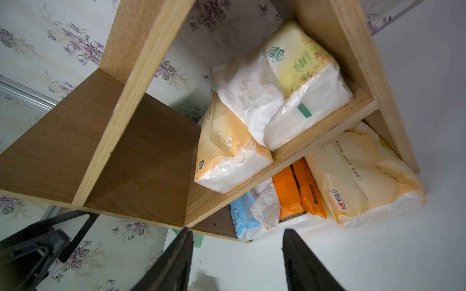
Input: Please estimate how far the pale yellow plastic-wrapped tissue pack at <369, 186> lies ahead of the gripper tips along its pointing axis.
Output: 9.7 cm
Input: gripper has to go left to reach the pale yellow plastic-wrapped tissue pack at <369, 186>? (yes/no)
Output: no
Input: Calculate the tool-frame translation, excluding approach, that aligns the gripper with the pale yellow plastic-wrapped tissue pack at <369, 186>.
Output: right by 16.6 cm; down by 4.5 cm
